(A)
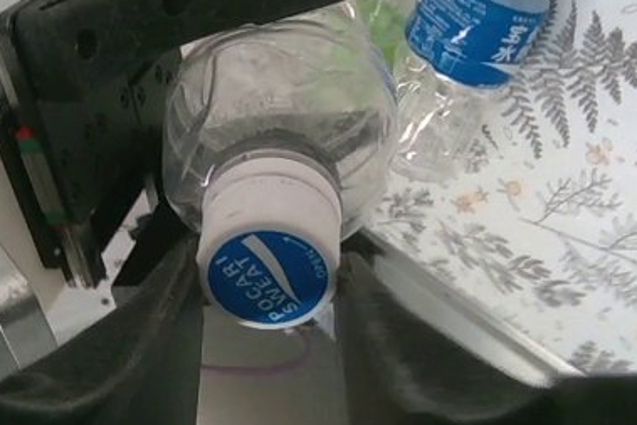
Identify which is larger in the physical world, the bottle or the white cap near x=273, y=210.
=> bottle
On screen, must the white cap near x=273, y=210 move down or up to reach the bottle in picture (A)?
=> up
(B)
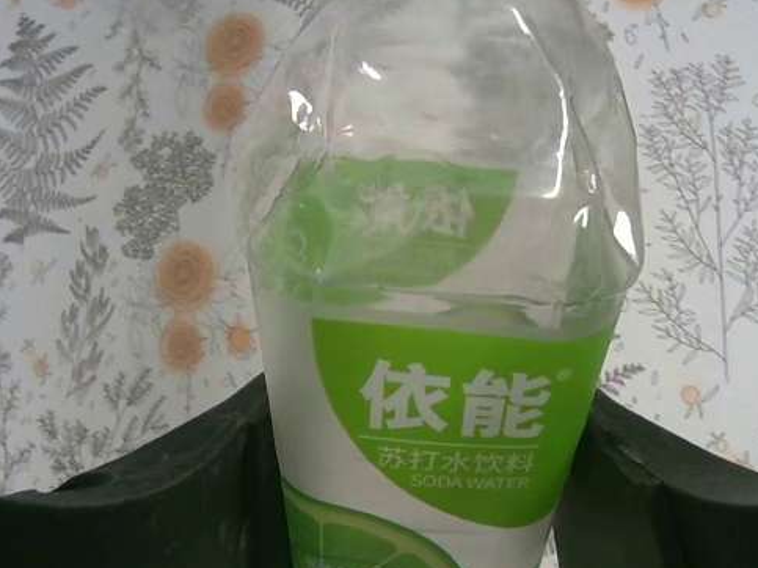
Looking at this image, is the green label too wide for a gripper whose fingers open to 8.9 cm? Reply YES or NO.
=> NO
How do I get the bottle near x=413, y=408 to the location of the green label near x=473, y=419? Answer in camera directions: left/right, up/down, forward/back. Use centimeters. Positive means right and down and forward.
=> 0.9, 0.2, 0.1
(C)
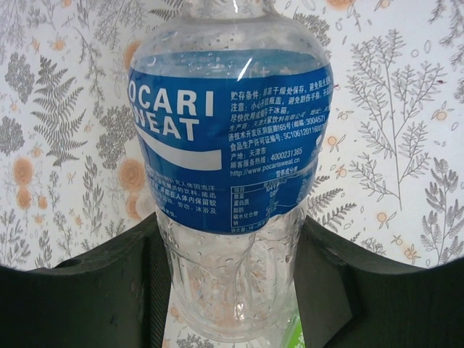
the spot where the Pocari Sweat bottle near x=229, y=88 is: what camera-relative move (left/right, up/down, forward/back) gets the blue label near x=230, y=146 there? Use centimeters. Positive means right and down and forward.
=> 0.0, -1.2, -0.6
